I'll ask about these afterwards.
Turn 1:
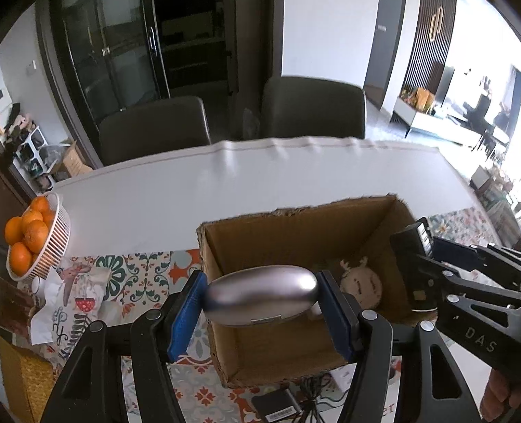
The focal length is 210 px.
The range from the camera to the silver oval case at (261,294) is 9.4 centimeters.
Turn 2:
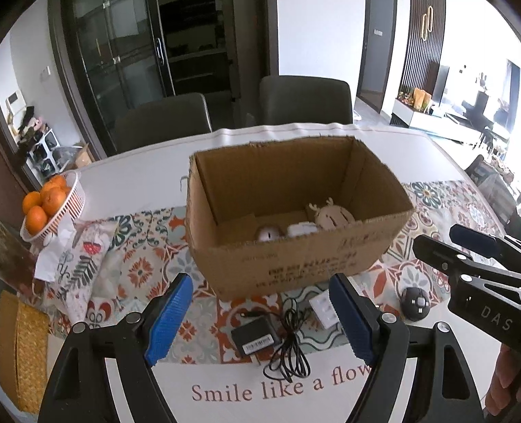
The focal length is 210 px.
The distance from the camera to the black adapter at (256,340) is 21.8 centimeters.
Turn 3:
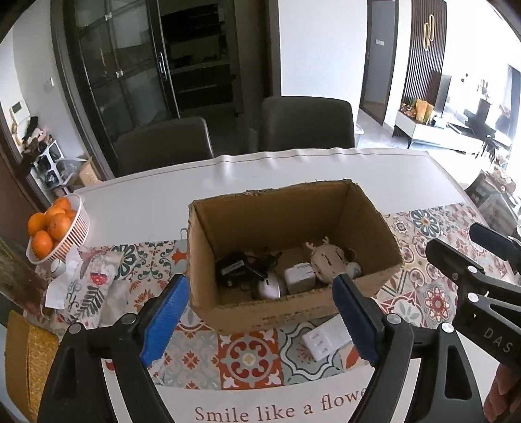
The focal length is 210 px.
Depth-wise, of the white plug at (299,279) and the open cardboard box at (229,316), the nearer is the open cardboard box.
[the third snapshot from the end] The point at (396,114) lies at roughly 206.1 centimeters from the camera.
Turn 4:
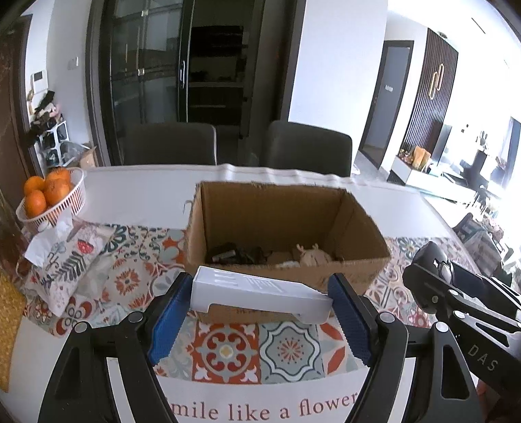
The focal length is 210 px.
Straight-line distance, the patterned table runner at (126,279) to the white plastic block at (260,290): 32.6 centimeters.
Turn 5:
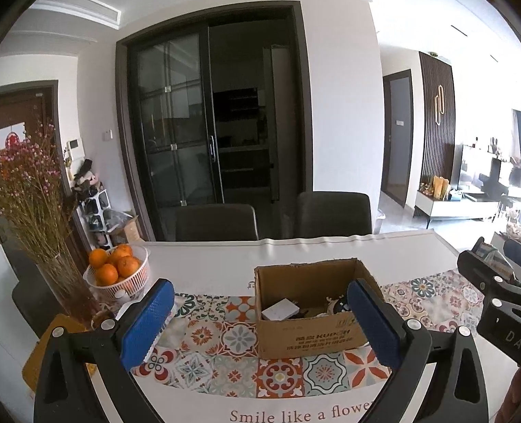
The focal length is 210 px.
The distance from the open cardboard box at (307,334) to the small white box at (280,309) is 12.2 centimeters.
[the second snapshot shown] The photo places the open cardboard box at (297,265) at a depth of 21.4 centimeters.
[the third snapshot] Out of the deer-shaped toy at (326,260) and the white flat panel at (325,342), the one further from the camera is the deer-shaped toy.
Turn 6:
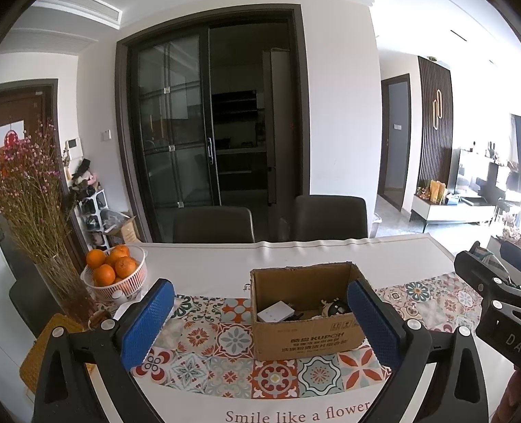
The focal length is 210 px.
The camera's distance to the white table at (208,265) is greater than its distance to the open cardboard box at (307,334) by 38.5 centimeters.
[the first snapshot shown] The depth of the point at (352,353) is 5.9 centimeters.
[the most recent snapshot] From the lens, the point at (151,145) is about 159.2 centimeters away.
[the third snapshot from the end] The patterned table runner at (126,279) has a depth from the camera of 30.7 centimeters.
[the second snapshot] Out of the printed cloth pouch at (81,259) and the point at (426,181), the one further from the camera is the point at (426,181).
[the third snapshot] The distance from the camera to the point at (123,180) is 59.7 centimeters.
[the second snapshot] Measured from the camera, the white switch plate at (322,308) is 25.1 centimeters away.
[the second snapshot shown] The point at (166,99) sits 57.7 centimeters from the camera.
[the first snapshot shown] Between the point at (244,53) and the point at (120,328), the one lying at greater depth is the point at (244,53).
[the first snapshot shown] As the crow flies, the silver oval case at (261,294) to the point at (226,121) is 210.4 centimeters.
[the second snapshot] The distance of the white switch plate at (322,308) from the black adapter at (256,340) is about 9.8 centimeters.
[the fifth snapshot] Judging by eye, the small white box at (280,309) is 43.2 centimeters from the camera.
